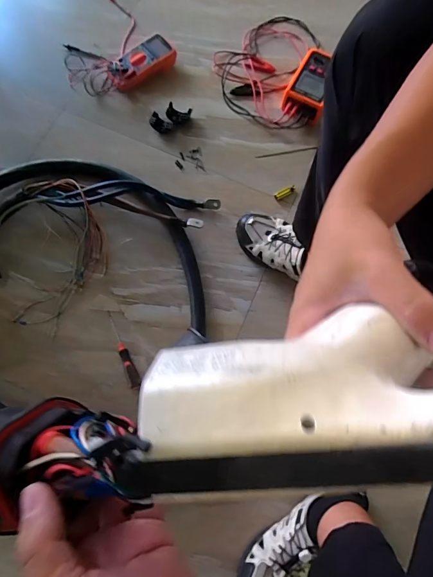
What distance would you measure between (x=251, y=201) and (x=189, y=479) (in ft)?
2.520

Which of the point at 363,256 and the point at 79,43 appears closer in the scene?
the point at 363,256

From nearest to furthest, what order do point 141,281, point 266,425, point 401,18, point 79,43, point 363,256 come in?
point 266,425, point 363,256, point 401,18, point 141,281, point 79,43

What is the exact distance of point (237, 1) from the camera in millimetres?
1036

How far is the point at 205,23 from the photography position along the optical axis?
1079 millimetres

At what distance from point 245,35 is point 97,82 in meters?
0.431

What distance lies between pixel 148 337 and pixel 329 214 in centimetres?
56.5

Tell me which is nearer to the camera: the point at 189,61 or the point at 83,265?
the point at 83,265

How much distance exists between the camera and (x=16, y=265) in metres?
0.795

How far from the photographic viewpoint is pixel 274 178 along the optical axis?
0.881 meters

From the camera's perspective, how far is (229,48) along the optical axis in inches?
40.19

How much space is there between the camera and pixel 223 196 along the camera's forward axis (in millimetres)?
867

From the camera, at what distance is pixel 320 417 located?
155 mm

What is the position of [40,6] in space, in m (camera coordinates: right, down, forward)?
(-0.527, -0.844, 1.108)

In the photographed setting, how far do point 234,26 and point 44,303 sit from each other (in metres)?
0.892

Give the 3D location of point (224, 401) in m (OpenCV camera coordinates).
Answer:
(0.004, 0.050, 0.163)

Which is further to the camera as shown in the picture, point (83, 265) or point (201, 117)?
point (201, 117)

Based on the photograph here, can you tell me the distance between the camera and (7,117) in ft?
2.858

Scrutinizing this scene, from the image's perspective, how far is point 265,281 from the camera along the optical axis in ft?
2.648

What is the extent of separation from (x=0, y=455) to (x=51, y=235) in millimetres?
684

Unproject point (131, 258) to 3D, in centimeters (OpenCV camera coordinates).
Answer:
(-18.4, -6.5, 80.1)

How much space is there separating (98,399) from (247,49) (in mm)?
986

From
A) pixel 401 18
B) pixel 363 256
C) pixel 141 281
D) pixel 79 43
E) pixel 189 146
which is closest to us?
pixel 363 256
